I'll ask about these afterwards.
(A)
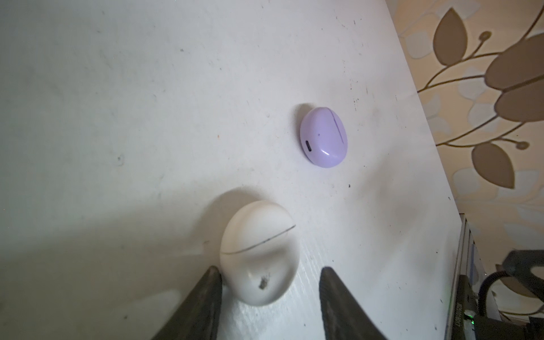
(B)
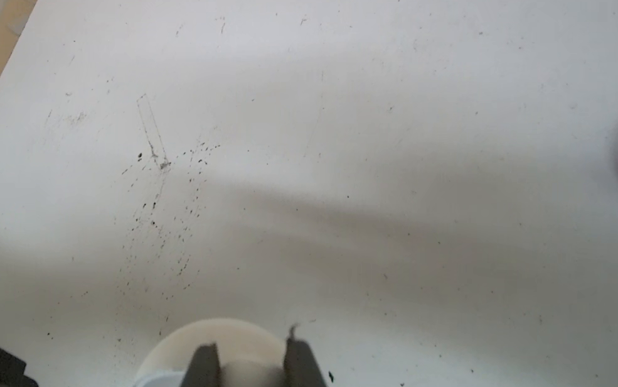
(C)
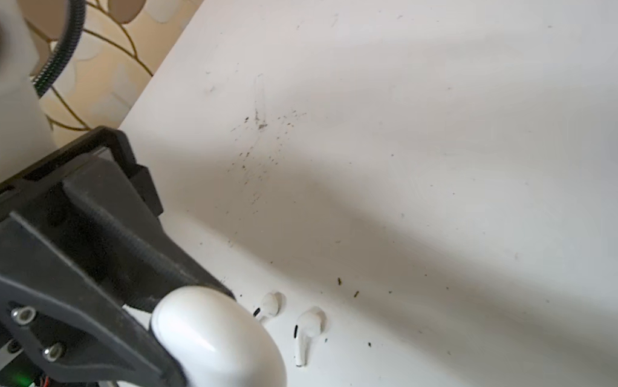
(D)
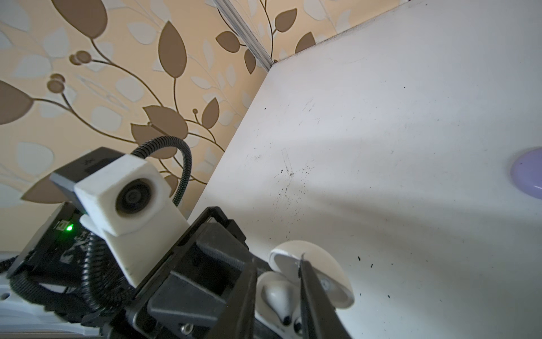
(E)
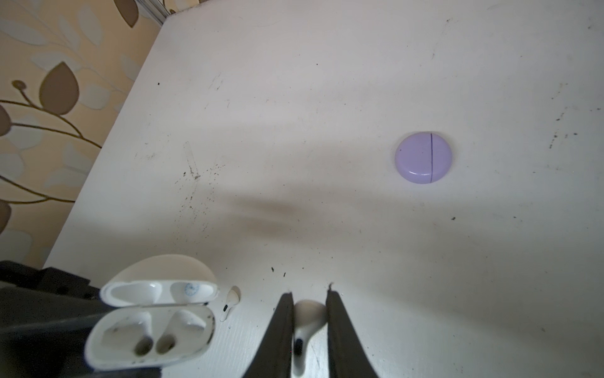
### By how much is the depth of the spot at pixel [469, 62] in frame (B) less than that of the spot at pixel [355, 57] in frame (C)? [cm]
11.5 centimetres

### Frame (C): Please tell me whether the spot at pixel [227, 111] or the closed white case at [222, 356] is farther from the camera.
the spot at pixel [227, 111]

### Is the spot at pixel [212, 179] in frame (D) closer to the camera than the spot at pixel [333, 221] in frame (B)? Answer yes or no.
no

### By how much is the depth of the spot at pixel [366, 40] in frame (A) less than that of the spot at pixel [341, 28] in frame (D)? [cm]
27.2 centimetres

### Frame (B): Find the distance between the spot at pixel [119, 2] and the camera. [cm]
approx. 44.0 centimetres

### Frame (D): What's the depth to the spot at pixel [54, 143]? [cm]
approx. 44.6 centimetres

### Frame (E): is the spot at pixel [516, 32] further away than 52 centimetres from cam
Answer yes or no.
no

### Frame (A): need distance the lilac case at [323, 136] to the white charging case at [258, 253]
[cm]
approx. 9.6 centimetres

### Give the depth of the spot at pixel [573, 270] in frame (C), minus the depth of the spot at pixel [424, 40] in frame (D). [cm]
-14.6 centimetres

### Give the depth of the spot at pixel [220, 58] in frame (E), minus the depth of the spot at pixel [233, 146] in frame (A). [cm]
30.9 centimetres

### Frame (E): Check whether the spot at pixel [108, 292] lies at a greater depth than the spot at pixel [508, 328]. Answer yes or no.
no

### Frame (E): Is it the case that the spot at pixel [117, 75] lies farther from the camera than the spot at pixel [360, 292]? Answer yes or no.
yes

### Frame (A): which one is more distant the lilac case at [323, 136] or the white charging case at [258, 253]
the lilac case

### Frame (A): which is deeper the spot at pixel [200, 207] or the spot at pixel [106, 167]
the spot at pixel [200, 207]

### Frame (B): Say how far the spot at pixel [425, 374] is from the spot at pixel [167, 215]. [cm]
approx. 20.2 centimetres

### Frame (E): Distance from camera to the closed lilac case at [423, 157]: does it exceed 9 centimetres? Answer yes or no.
yes

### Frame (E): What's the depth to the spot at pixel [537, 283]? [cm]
approx. 16.0 centimetres

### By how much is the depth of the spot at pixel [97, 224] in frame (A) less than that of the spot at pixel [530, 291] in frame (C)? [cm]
13.6 centimetres

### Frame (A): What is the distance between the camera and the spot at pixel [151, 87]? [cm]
approx. 9.8 centimetres

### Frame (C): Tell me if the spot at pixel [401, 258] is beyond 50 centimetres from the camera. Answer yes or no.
no

